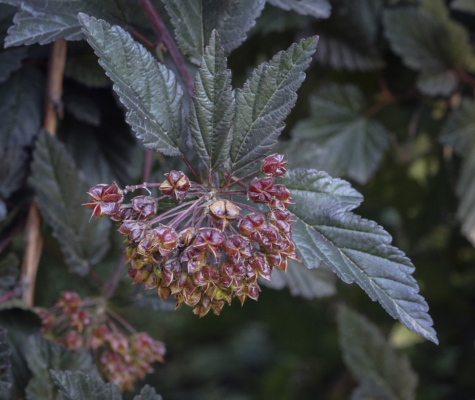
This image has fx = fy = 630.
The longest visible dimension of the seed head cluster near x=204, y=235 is 42 mm.
